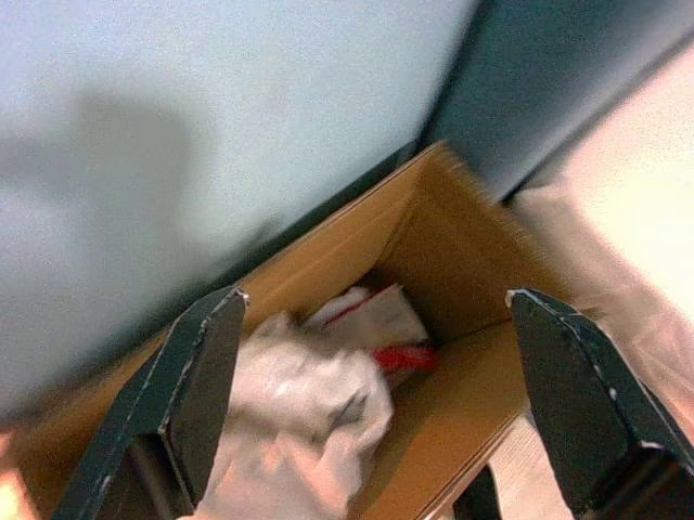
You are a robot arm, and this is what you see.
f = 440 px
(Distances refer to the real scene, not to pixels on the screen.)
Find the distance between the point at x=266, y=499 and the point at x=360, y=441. ~9.0 cm
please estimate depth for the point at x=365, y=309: ~60.0 cm
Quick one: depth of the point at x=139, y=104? ~17.3 cm
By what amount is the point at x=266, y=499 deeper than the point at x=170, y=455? ~23.1 cm
